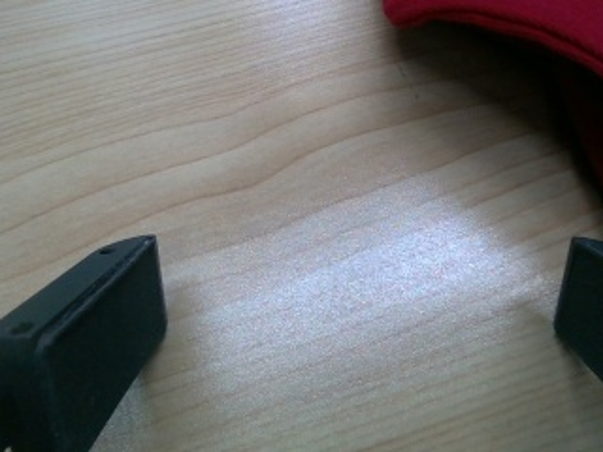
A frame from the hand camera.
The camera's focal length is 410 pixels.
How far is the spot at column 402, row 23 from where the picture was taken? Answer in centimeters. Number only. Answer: 12.5
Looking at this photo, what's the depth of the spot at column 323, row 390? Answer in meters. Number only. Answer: 0.093
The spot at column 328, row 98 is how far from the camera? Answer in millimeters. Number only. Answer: 132
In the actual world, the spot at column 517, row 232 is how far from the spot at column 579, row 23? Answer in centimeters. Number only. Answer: 5.2
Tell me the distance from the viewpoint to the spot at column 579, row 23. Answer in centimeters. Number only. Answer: 7.9
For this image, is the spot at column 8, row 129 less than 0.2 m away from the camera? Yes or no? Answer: yes
